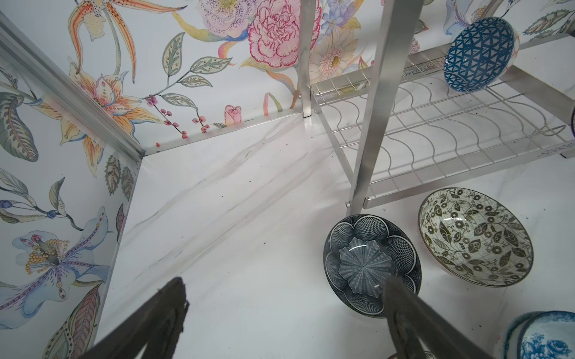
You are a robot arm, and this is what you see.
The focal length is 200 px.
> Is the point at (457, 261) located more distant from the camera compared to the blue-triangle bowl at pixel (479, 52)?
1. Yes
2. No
2
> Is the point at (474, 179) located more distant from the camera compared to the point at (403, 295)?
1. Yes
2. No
1
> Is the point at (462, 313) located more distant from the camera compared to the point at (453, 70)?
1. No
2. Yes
1
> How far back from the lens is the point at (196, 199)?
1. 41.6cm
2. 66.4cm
1
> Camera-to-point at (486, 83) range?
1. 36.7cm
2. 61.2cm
1
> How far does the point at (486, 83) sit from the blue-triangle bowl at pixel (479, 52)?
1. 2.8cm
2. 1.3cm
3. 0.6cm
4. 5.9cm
4
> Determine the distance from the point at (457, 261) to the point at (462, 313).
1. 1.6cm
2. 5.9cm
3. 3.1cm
2
